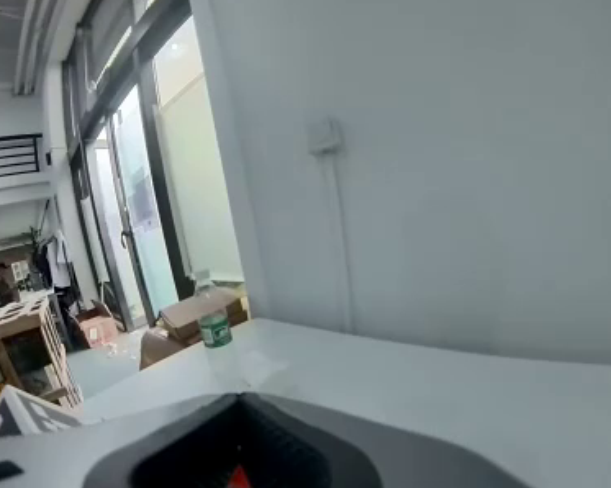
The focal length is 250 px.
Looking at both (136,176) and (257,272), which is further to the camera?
(136,176)

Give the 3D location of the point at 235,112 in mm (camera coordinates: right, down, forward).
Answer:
(-216, -448, 764)

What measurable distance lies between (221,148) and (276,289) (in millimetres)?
517

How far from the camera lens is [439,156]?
0.529 m

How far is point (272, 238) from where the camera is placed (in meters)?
0.787

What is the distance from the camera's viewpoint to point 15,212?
2682 millimetres

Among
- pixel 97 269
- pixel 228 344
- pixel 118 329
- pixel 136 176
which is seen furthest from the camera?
pixel 97 269

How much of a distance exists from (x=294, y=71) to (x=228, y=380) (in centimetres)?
80.5

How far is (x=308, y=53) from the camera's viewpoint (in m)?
0.612

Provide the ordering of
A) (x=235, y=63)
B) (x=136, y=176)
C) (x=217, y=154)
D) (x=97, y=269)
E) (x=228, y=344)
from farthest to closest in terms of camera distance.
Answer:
1. (x=97, y=269)
2. (x=136, y=176)
3. (x=217, y=154)
4. (x=235, y=63)
5. (x=228, y=344)

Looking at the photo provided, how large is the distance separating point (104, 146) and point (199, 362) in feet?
10.045

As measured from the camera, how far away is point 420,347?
500mm

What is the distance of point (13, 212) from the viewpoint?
265.8 centimetres

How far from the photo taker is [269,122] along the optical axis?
2.347ft

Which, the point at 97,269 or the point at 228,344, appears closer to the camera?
the point at 228,344

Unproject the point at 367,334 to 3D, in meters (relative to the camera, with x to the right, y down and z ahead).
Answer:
(0.180, 0.248, 0.677)

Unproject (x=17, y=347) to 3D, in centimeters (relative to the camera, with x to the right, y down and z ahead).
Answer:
(-96.8, 34.8, 43.9)

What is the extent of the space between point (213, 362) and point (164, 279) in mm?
1639

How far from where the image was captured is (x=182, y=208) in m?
1.534

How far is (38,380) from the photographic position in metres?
0.485

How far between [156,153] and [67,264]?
2638mm

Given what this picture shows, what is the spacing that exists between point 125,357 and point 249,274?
7.002 feet
